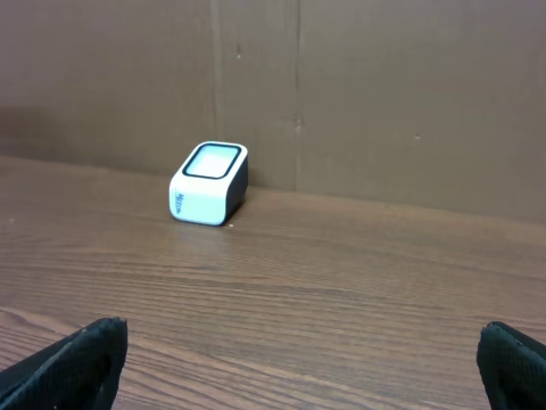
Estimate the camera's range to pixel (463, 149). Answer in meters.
0.538
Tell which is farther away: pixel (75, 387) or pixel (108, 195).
pixel (108, 195)
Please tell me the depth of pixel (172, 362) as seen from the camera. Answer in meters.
0.322
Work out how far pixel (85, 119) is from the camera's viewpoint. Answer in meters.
0.750
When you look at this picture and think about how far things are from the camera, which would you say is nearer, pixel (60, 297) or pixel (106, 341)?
pixel (106, 341)
